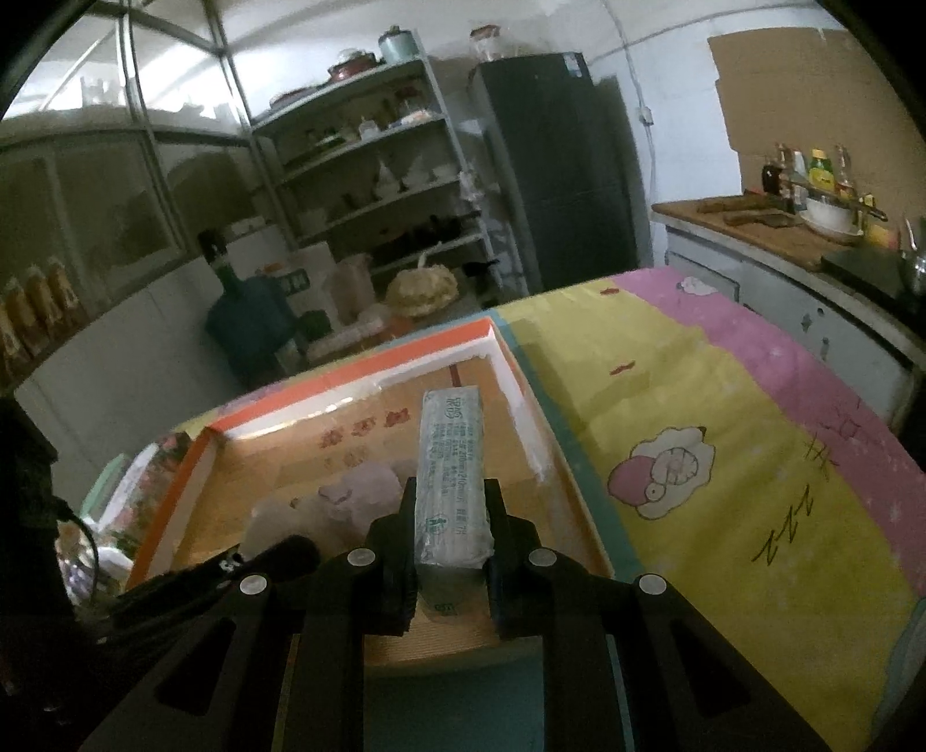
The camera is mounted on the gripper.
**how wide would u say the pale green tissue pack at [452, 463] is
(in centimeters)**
2.0 cm

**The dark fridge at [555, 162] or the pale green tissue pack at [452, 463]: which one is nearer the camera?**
The pale green tissue pack

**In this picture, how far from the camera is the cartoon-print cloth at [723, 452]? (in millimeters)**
145 mm

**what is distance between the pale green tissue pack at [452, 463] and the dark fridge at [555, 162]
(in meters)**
1.807 m

